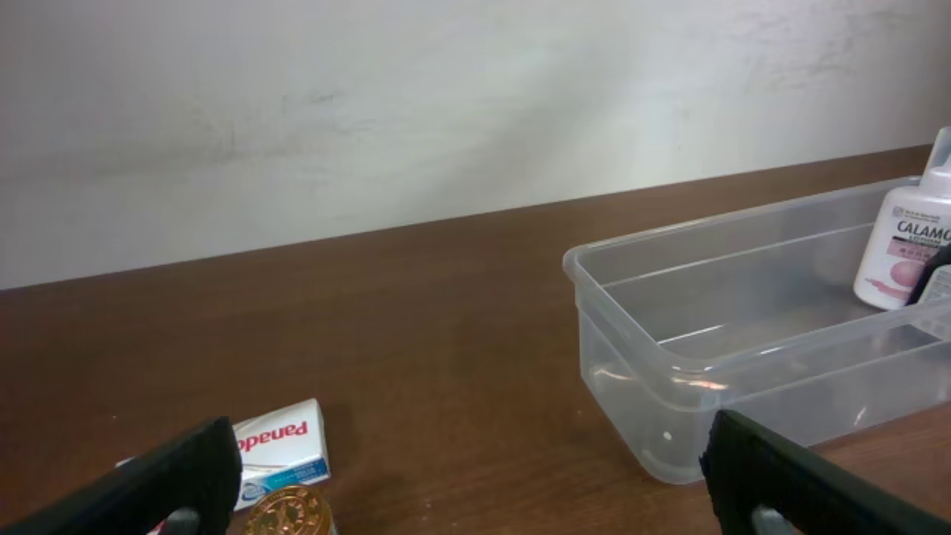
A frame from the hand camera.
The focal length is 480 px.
Coming at the white bottle at (913, 223) from the side opposite the gripper: is that from the right or left in the image?
=> right
Suppose a robot must pull the white bottle at (913, 223), not push it, so it lines up with the image centre. Which side of the white bottle at (913, 223) should the gripper hold, right or left?
=> left
